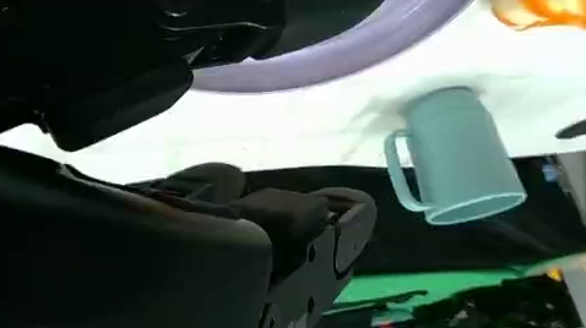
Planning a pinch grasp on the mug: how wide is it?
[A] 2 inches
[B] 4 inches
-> B
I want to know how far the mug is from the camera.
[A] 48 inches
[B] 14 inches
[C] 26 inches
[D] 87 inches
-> B
